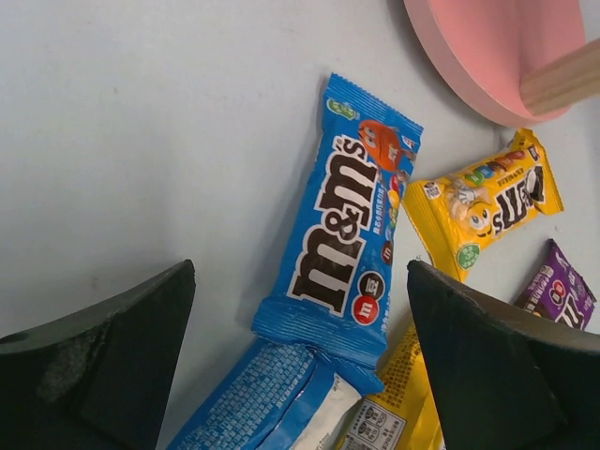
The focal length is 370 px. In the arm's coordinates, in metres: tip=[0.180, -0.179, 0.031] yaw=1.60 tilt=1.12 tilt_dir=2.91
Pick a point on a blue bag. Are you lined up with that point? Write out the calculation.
Blue bag: pixel (328, 302)
Spot straight below the gripper: (293, 272)
Gap right in the image ~ 0.016 m
Gap up in the image ~ -0.013 m
Image right, in the arm's axes = (cos(yaw), sin(yaw)) = (cos(1.60), sin(1.60)) = (-0.029, 1.000)
Image up, in the arm's axes = (-sin(yaw), cos(yaw)) = (-1.000, -0.029)
Move = gap right * image right + gap up * image up = 0.016 * (-0.029, 1.000) + (-0.013) * (-1.000, -0.029) = (0.013, 0.016) m
Goal = tip + move = (0.180, -0.179) + (0.013, 0.016) = (0.193, -0.163) m
Distance to move = sqrt(0.013**2 + 0.016**2) = 0.021 m
Lined up (within 0.02 m)? 0.021 >= 0.02, so no
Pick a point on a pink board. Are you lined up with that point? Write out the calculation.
Pink board: pixel (482, 44)
Spot straight below the gripper: (293, 272)
Gap right in the image ~ 0.124 m
Gap up in the image ~ 0.141 m
Image right, in the arm's axes = (cos(yaw), sin(yaw)) = (cos(1.60), sin(1.60)) = (-0.029, 1.000)
Image up, in the arm's axes = (-sin(yaw), cos(yaw)) = (-1.000, -0.029)
Move = gap right * image right + gap up * image up = 0.124 * (-0.029, 1.000) + 0.141 * (-1.000, -0.029) = (-0.145, 0.120) m
Goal = tip + move = (0.180, -0.179) + (-0.145, 0.120) = (0.035, -0.059) m
Distance to move = sqrt((-0.145)**2 + 0.120**2) = 0.188 m
Lined up (within 0.02 m)? 0.188 >= 0.02, so no
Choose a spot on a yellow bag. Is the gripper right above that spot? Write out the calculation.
Yellow bag: pixel (461, 211)
Spot straight below the gripper: (293, 272)
Gap right in the image ~ 0.103 m
Gap up in the image ~ 0.035 m
Image right, in the arm's axes = (cos(yaw), sin(yaw)) = (cos(1.60), sin(1.60)) = (-0.029, 1.000)
Image up, in the arm's axes = (-sin(yaw), cos(yaw)) = (-1.000, -0.029)
Move = gap right * image right + gap up * image up = 0.103 * (-0.029, 1.000) + 0.035 * (-1.000, -0.029) = (-0.038, 0.102) m
Goal = tip + move = (0.180, -0.179) + (-0.038, 0.102) = (0.142, -0.077) m
Distance to move = sqrt((-0.038)**2 + 0.102**2) = 0.109 m
Lined up (within 0.02 m)? 0.109 >= 0.02, so no
